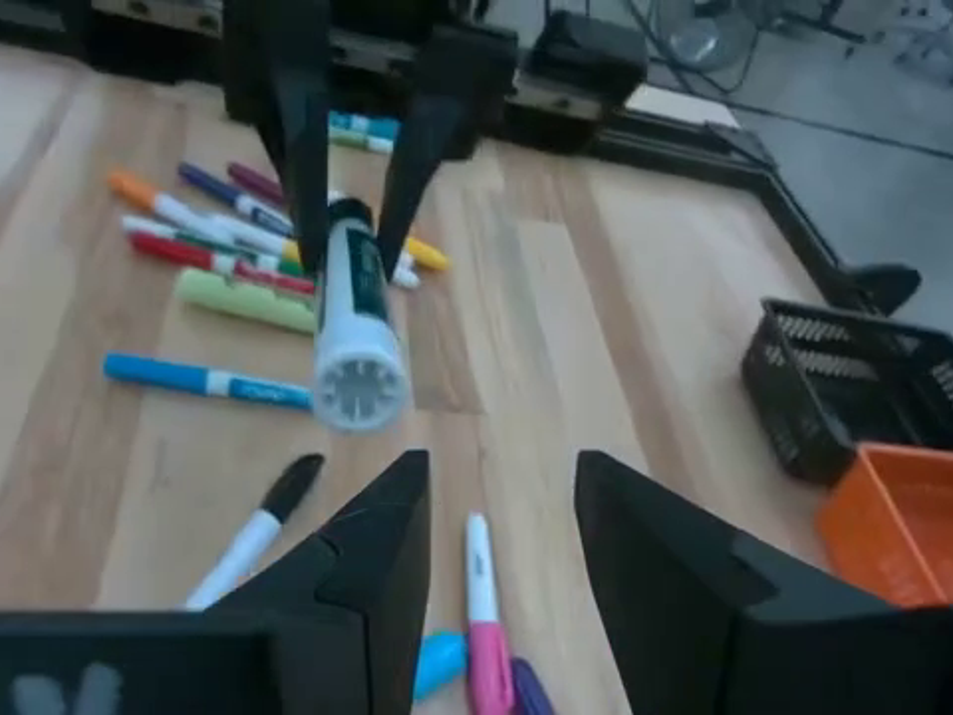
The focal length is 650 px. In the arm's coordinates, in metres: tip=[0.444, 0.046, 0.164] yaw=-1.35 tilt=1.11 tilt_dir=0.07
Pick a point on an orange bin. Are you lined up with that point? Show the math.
Orange bin: at (946, 525)
Going straight down, the gripper lands: below the image
Error right in the image ≈ 0.354 m
Error up in the image ≈ 0.120 m
Image right, in the arm's axes = (cos(yaw), sin(yaw)) = (cos(-1.35), sin(-1.35)) = (0.219, -0.976)
Image up, in the arm's axes = (-sin(yaw), cos(yaw)) = (0.976, 0.219)
Move = error right × image right + error up × image up = 0.354 × (0.219, -0.976) + 0.120 × (0.976, 0.219) = (0.195, -0.319) m
Goal = tip + move = (0.444, 0.046) + (0.195, -0.319) = (0.639, -0.273) m
Length of the move = √(0.195² + (-0.319)²) = 0.374 m
Lined up (within 0.02 m)? 0.374 ≥ 0.02, so no
